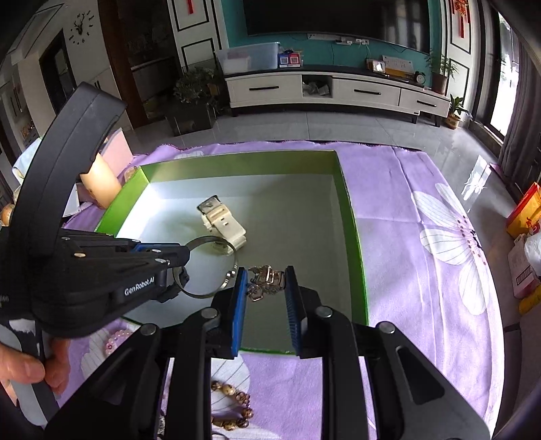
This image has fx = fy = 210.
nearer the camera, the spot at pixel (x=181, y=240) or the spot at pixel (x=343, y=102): The spot at pixel (x=181, y=240)
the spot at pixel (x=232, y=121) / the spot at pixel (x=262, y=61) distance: 575 millimetres
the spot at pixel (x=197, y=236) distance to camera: 253 millimetres
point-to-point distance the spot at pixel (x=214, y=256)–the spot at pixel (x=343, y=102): 1677 millimetres
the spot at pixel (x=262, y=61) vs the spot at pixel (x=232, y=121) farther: The spot at pixel (x=232, y=121)
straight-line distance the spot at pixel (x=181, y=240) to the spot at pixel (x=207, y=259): 51 millimetres
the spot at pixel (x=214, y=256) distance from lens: 231 millimetres
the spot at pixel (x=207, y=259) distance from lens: 229 millimetres
